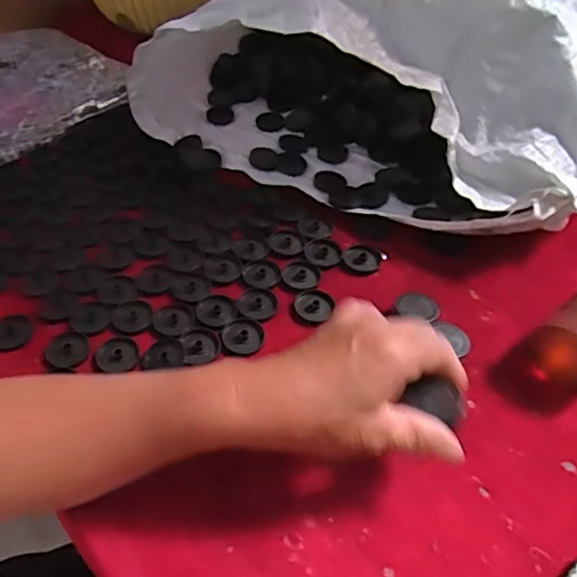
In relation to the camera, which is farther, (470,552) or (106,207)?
(106,207)

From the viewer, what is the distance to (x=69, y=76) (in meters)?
0.661

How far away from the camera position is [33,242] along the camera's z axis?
49.0cm

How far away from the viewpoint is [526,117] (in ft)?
1.630

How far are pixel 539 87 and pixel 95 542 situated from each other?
486mm

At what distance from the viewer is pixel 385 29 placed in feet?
1.640

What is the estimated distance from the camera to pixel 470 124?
1.700ft

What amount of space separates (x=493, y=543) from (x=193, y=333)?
241 mm

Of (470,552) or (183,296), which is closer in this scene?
(470,552)

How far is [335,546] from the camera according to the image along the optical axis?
0.341 metres

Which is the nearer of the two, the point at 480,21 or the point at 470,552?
the point at 470,552

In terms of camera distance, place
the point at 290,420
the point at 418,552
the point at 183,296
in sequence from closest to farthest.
the point at 290,420
the point at 418,552
the point at 183,296

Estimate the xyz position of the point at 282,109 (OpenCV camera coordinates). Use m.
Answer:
(-0.009, -0.211, 0.642)

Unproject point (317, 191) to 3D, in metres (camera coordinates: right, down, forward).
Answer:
(0.026, -0.097, 0.544)

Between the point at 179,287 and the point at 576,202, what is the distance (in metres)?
0.336

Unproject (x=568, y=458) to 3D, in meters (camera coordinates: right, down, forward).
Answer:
(0.181, 0.110, 0.387)

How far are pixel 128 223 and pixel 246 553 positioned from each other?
1.024 feet

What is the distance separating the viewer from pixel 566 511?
365mm

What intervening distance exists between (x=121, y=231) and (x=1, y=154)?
181 mm

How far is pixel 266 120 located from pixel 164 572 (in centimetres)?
47.6

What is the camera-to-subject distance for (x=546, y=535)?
353 mm

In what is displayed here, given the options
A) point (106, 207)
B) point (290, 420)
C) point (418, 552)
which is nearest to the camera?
point (290, 420)

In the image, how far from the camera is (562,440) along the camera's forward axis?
396mm
